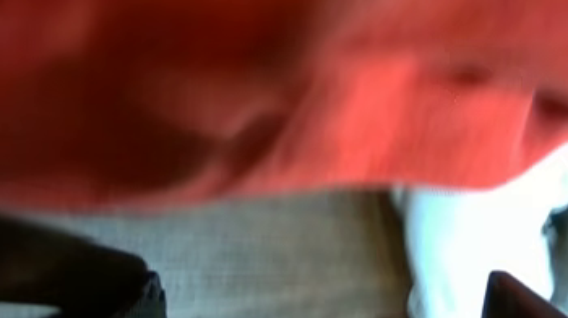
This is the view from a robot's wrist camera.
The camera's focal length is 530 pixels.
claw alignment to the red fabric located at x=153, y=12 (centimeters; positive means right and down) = (-2.2, -5.3)
